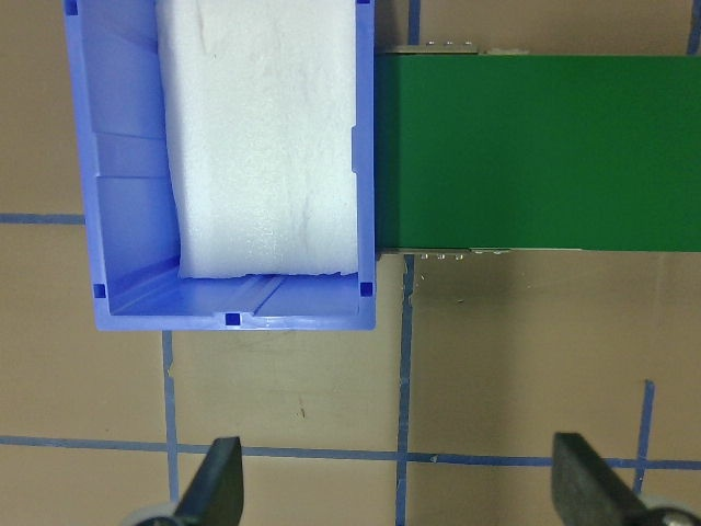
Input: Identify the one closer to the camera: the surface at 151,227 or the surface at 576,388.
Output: The surface at 151,227
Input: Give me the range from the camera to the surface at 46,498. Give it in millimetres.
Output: Approximately 553 millimeters
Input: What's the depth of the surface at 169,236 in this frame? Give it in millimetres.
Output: Approximately 455 millimeters
